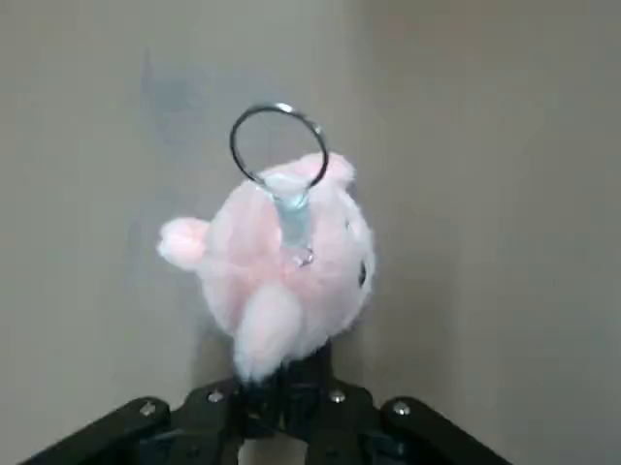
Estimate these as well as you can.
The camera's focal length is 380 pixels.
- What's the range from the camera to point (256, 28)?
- The camera is separated from point (256, 28) by 8.6 in.
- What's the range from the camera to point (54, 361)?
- The camera is separated from point (54, 361) by 7.7 in.
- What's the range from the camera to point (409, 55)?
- The camera is separated from point (409, 55) by 8.7 in.
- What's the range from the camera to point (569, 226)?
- The camera is separated from point (569, 226) by 8.5 in.
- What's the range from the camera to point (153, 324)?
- The camera is separated from point (153, 324) by 7.8 in.
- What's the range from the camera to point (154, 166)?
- The camera is separated from point (154, 166) by 8.2 in.
